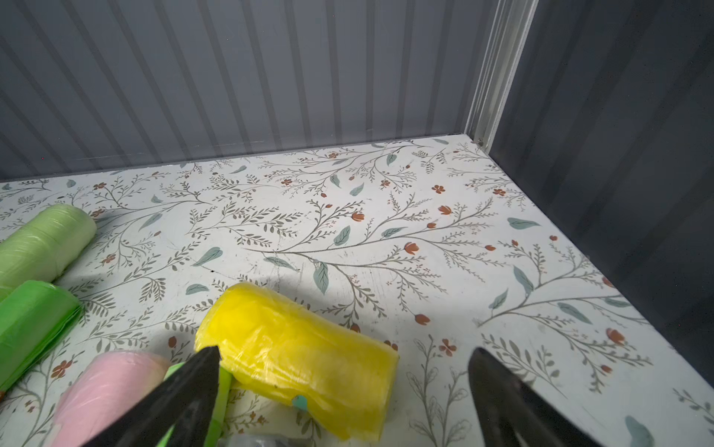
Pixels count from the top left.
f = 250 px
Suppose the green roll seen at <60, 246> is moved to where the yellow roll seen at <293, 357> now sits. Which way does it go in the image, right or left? Right
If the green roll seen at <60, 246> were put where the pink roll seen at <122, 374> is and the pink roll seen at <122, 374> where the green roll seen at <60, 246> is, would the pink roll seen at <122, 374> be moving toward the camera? No
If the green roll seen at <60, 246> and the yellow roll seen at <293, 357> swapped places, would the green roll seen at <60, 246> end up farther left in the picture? No
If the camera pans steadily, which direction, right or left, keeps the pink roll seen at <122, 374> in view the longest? Left
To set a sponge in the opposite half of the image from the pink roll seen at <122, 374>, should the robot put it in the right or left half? Right
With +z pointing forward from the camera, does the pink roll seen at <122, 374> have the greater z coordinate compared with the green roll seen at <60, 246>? No
